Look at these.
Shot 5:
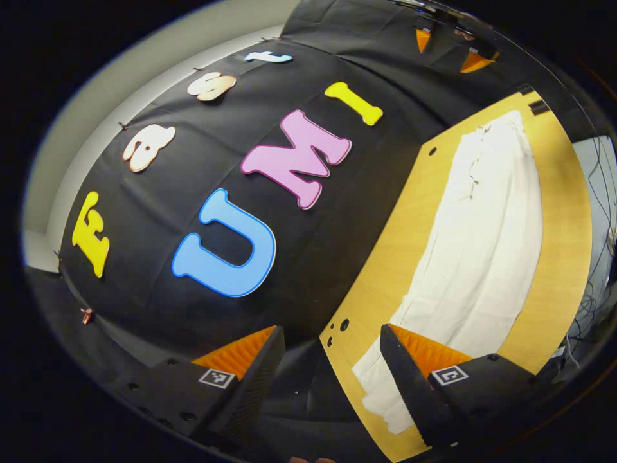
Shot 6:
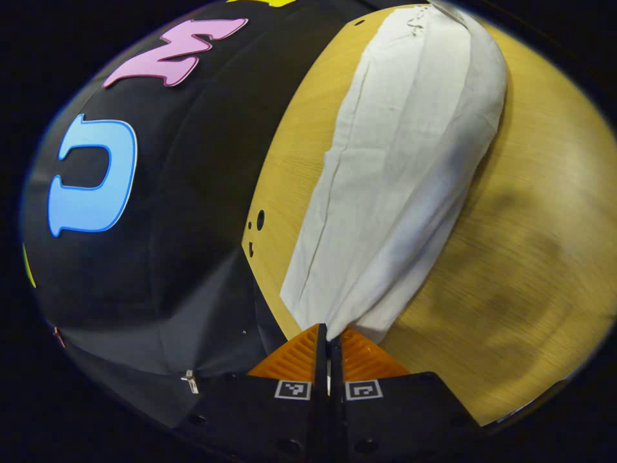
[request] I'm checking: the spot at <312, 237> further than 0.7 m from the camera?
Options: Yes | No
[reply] No
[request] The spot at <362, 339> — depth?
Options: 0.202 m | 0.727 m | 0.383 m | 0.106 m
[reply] 0.106 m
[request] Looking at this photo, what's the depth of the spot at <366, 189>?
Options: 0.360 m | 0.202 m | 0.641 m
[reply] 0.202 m
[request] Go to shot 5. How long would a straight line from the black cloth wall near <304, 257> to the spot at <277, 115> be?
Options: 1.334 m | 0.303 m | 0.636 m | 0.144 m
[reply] 0.636 m
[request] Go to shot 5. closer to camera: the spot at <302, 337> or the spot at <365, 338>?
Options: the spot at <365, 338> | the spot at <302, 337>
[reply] the spot at <365, 338>
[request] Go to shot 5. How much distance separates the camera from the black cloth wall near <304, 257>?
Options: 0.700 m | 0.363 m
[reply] 0.700 m
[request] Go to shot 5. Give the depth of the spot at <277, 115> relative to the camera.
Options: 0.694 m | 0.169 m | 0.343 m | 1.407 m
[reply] 0.694 m
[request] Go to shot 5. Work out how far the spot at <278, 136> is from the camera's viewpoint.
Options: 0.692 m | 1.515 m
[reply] 0.692 m
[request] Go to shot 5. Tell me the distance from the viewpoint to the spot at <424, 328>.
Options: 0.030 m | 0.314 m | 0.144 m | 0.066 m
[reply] 0.314 m
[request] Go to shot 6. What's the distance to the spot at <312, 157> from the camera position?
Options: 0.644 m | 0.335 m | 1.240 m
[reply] 0.335 m
